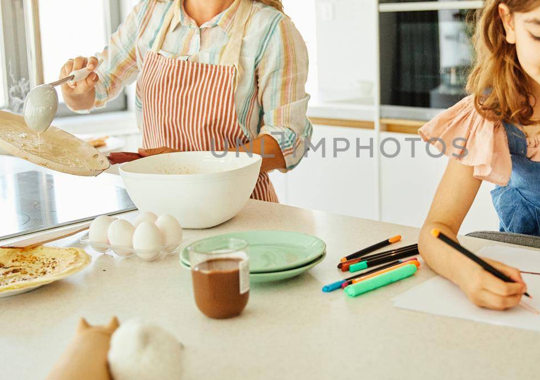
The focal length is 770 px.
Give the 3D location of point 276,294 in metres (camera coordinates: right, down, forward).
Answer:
(0.01, 0.15, 1.11)

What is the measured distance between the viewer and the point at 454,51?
310 centimetres

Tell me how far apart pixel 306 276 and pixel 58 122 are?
308 cm

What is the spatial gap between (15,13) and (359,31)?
1.69 metres

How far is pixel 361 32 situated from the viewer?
3868 mm

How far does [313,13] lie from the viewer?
409 centimetres

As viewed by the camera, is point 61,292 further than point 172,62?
No

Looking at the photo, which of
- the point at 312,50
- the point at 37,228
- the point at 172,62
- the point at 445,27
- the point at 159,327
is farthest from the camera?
the point at 312,50

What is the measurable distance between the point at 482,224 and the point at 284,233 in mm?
1942

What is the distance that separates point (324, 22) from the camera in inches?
159

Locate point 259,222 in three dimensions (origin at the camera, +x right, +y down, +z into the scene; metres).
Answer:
(-0.02, 0.06, 1.51)

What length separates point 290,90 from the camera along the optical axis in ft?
6.16

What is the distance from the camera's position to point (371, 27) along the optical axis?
3807 millimetres

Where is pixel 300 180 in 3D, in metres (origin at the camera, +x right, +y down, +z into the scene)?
(0.15, -0.05, 3.79)

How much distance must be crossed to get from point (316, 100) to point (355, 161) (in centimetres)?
49

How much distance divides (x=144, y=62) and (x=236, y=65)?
0.98 feet

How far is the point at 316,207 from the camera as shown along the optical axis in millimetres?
3724

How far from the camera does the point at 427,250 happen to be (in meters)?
1.20

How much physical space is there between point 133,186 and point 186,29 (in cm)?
66

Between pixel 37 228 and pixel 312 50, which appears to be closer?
pixel 37 228

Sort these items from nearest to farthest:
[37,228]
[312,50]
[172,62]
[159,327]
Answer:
[159,327] → [37,228] → [172,62] → [312,50]

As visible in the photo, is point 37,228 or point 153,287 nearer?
point 153,287

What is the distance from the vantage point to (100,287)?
118 cm
